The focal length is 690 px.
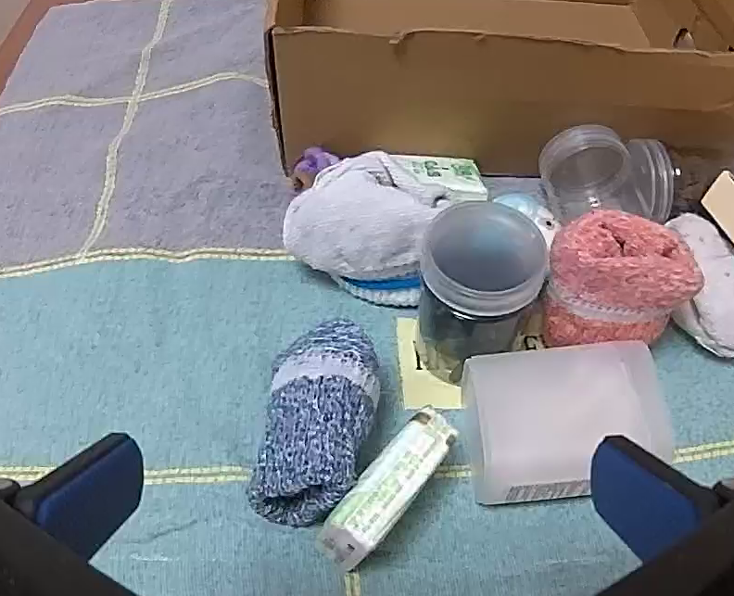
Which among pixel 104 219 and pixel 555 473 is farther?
pixel 104 219

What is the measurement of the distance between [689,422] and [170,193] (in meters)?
0.31

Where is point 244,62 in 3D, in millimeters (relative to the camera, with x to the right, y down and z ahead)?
(-87, -166, 465)

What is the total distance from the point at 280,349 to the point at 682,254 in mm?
193

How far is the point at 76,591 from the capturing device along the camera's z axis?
6.8cm

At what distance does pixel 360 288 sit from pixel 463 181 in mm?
78

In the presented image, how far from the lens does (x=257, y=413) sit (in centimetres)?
31.4

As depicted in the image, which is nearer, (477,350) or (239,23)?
(477,350)

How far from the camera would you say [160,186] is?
1.296 feet

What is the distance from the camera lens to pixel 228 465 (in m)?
0.30

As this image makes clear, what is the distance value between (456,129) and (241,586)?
25.5cm

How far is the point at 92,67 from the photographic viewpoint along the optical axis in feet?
1.56

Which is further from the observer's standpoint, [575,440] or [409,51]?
[409,51]

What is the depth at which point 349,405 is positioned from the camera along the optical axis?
263mm

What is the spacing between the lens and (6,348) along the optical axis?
0.33 m

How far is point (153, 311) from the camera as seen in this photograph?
0.34 m

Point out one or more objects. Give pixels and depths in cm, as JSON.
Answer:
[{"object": "frosted plastic box", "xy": [565, 418], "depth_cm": 27.0}, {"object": "green-white carton", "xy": [390, 484], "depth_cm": 24.8}, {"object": "pink sock roll", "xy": [621, 275], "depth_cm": 27.2}, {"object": "empty cardboard box", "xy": [515, 62], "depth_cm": 32.6}, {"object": "dark lidded jar", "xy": [483, 275], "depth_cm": 27.3}, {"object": "blue sock roll", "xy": [315, 433], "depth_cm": 25.3}]

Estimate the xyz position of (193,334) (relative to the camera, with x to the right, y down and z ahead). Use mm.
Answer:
(-87, 18, 339)
